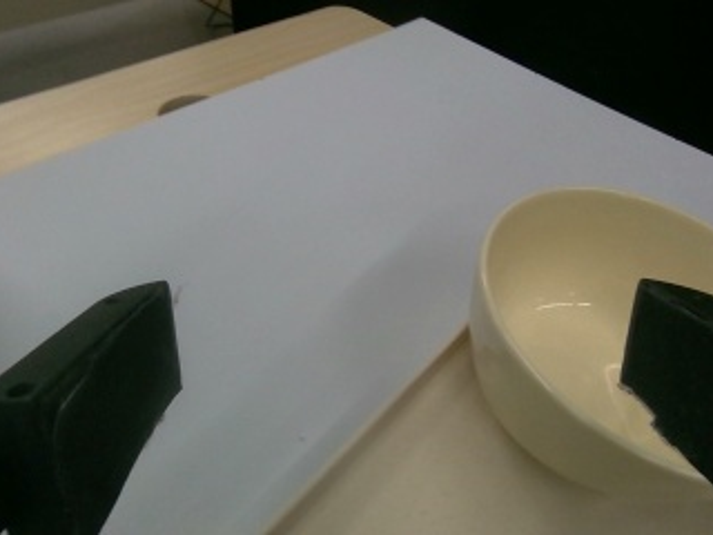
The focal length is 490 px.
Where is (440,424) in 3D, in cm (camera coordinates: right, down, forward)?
(3.2, 6.0, 18.6)

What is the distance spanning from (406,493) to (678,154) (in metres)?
0.315

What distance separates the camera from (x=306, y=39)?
410 millimetres

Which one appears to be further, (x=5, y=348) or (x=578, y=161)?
(x=578, y=161)

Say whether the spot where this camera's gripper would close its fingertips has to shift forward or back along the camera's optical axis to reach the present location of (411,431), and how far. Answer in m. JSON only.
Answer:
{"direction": "forward", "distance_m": 0.069}

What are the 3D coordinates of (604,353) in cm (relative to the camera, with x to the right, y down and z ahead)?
(11.3, 3.9, 22.0)

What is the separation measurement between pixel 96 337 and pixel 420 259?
0.188 metres

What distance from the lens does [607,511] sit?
0.175m

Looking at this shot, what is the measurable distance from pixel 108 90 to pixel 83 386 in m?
0.332

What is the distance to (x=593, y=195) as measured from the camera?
20.1cm

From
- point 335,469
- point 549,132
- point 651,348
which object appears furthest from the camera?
point 549,132

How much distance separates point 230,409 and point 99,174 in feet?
0.496

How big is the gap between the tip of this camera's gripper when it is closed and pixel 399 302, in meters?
0.113

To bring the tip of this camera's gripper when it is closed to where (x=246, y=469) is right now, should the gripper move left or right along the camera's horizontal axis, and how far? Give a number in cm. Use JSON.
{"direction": "left", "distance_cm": 4.8}

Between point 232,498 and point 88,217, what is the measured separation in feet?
0.500

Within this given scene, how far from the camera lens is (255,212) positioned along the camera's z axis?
24.9 cm

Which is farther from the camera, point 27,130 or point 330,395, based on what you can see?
point 27,130

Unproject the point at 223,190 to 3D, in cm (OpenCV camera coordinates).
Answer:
(-7.1, -4.1, 25.7)

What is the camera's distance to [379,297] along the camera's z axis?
8.89 inches

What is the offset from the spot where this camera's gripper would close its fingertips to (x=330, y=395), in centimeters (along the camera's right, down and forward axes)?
(-1.9, 4.3, 7.8)

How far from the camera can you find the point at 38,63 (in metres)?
1.226

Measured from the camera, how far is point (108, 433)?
68 millimetres

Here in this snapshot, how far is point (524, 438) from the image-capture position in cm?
16.2

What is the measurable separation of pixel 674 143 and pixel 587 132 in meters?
0.067

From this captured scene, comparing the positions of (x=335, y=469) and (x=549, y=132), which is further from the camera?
(x=549, y=132)

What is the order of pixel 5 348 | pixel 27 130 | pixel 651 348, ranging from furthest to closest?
pixel 27 130 > pixel 5 348 > pixel 651 348

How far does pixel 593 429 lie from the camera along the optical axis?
0.132 meters
